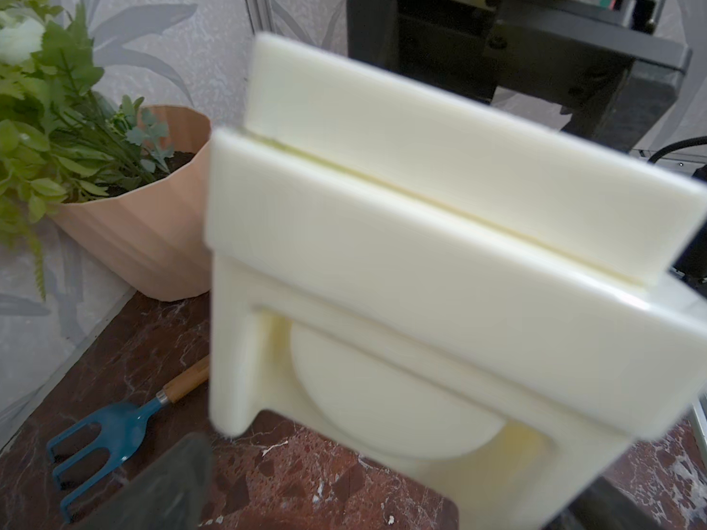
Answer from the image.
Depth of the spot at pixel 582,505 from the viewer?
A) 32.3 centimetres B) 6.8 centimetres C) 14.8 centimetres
B) 6.8 centimetres
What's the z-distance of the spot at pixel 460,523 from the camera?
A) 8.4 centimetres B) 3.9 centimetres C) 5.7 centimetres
A) 8.4 centimetres
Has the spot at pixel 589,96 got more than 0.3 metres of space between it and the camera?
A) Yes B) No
B) No
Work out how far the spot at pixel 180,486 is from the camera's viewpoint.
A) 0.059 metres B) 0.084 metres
B) 0.084 metres
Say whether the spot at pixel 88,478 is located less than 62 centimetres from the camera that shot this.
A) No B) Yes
B) Yes
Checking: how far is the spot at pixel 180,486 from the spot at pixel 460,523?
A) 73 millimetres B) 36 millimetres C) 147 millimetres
A) 73 millimetres
